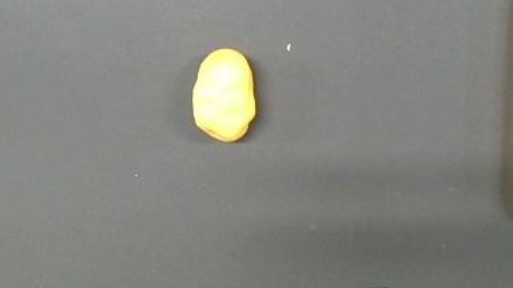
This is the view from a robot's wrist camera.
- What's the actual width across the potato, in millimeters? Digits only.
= 65
